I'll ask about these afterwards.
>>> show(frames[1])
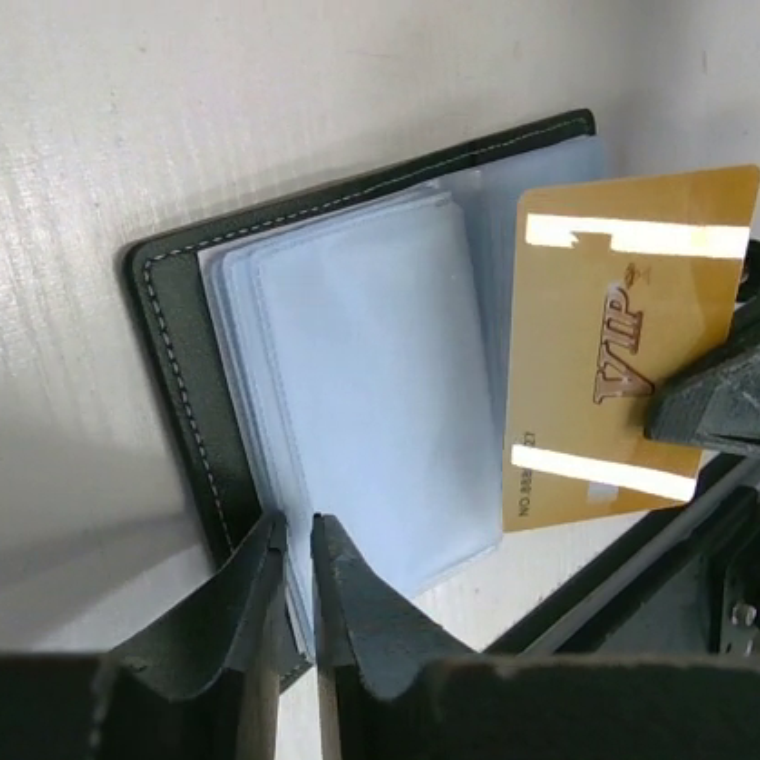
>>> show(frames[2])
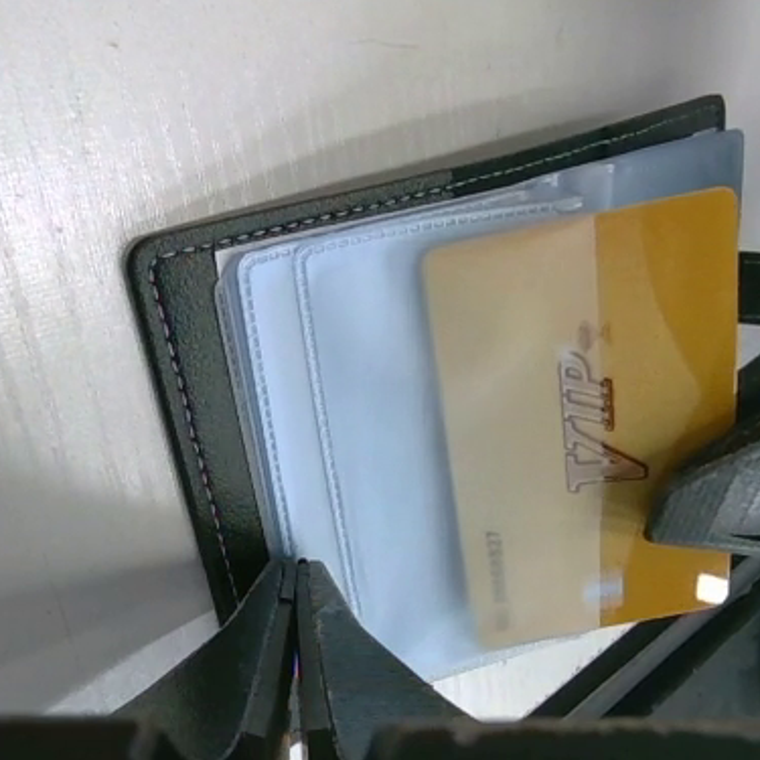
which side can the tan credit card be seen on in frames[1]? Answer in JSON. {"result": "right"}
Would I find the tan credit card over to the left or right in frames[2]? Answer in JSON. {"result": "right"}
